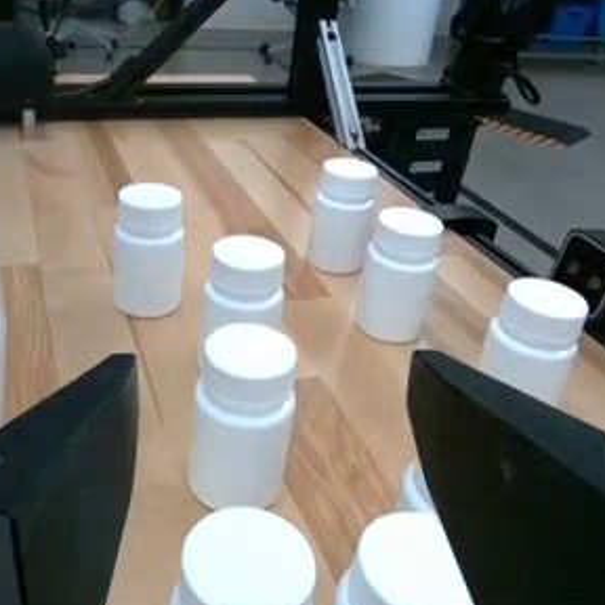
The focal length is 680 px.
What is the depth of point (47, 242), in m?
0.468
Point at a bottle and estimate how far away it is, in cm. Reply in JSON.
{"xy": [398, 282], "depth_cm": 37.6}
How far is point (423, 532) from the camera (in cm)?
18.8
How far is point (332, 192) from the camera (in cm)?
43.9
